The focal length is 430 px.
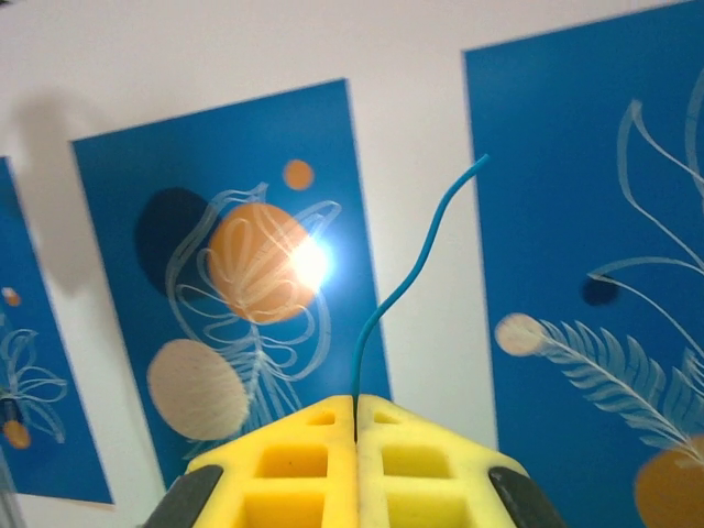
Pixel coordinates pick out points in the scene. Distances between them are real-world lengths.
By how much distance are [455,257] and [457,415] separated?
20.0 centimetres

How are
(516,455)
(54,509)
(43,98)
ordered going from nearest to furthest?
1. (516,455)
2. (43,98)
3. (54,509)

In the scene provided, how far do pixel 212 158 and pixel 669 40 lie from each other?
491 millimetres

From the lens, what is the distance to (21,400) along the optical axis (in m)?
0.772

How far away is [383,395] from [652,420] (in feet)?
0.986

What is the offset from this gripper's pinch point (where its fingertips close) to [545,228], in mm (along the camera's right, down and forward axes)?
(203, -71, 356)

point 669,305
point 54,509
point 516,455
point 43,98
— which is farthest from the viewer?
point 54,509

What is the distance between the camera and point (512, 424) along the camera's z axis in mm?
514

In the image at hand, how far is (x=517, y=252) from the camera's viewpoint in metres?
0.464

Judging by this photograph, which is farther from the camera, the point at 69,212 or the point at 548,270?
the point at 69,212

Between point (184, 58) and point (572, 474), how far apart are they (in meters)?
0.684

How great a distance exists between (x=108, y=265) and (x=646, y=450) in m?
0.736

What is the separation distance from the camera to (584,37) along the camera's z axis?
40.0 centimetres

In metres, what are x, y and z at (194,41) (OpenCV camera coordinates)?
(-0.187, -0.267, 0.515)

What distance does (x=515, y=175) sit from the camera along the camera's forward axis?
0.447 metres

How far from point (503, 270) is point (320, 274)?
21.5cm

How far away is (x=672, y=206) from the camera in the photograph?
412mm

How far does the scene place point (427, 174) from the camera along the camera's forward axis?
473 millimetres

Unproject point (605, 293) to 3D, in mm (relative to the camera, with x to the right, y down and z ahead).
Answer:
(267, 30, 449)

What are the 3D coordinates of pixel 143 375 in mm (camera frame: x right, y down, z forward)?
(-322, 174, 671)

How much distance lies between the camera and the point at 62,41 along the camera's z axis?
567mm

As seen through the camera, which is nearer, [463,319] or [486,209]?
[486,209]

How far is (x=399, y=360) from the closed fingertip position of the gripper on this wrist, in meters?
0.455

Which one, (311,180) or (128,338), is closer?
(311,180)

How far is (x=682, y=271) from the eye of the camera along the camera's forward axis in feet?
1.387

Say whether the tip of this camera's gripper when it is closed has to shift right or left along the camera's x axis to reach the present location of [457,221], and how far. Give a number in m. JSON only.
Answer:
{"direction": "right", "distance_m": 0.117}

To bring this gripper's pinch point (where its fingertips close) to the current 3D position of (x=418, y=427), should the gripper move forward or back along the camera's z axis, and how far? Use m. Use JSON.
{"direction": "back", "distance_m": 0.018}
